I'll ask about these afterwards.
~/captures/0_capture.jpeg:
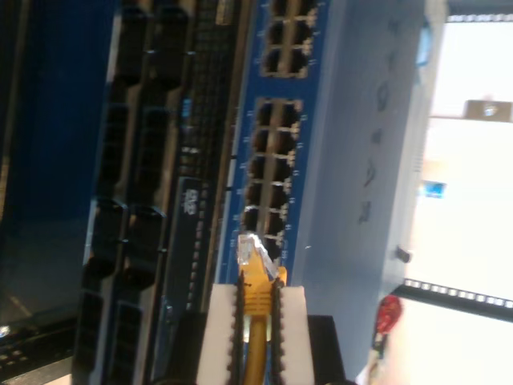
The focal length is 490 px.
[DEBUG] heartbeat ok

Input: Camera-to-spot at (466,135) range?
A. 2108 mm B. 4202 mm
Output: B
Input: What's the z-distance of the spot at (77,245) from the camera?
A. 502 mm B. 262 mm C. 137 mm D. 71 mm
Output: A
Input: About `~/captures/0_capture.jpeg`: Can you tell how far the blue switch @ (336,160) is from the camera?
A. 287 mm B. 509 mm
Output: A
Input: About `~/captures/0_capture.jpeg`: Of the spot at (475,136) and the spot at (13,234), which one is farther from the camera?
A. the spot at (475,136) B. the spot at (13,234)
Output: A
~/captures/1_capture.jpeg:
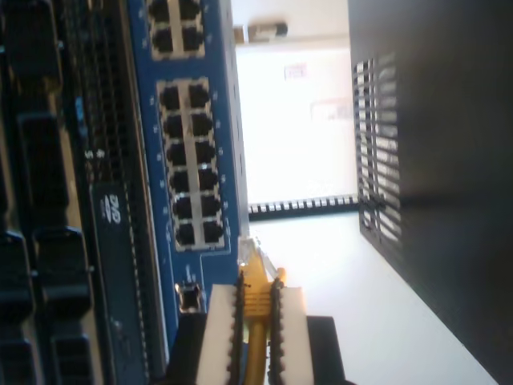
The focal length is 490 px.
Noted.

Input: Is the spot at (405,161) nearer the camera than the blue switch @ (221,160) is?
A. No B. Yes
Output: A
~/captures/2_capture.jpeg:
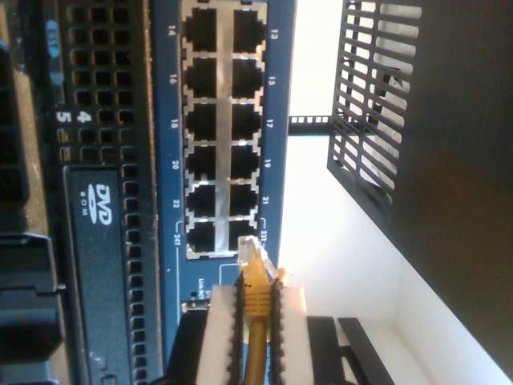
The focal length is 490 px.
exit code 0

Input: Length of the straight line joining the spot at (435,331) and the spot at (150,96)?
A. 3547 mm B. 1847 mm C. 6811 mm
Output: A
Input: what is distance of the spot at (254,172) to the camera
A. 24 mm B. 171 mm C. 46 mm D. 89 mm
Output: B
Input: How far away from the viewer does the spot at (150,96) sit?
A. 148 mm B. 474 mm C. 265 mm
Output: A
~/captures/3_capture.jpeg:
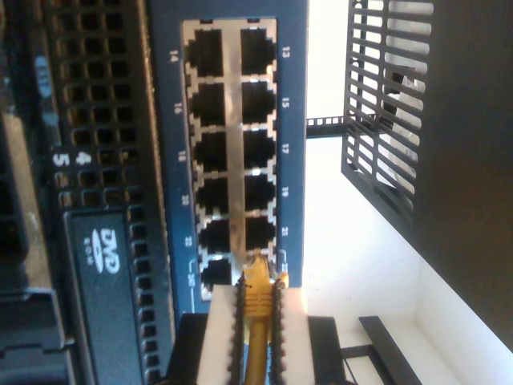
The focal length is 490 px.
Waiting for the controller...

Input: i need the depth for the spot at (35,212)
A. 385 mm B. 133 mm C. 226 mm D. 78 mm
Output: B
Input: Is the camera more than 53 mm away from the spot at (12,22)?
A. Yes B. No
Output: A
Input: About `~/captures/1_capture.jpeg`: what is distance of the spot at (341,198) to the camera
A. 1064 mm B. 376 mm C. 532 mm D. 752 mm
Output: A
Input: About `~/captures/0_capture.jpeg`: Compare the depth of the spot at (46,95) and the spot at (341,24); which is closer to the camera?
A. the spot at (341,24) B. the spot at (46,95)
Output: A
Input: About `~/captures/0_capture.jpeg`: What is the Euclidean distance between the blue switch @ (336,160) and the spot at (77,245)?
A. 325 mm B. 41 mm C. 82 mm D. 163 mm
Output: A
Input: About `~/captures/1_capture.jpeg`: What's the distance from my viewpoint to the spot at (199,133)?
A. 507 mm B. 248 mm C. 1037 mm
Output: B
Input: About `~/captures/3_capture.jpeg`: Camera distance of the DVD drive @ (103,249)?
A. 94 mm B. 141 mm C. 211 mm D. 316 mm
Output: B
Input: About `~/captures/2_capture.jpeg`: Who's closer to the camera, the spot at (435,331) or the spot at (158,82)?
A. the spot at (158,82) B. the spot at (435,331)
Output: A
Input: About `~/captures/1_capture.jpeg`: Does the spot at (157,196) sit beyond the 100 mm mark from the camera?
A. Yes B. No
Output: A
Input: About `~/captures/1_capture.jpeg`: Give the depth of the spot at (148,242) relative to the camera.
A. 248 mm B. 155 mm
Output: A
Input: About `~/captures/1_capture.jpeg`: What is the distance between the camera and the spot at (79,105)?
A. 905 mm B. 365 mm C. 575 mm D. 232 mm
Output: D
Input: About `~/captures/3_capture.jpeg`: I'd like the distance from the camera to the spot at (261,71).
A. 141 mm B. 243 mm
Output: A
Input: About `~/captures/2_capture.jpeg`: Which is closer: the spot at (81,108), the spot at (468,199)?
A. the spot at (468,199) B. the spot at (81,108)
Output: B
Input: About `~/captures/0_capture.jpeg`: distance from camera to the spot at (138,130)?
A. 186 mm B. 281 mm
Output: B
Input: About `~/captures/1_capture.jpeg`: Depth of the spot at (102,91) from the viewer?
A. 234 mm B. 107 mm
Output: A
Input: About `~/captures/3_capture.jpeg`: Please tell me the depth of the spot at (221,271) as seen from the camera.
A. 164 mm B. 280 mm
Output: A
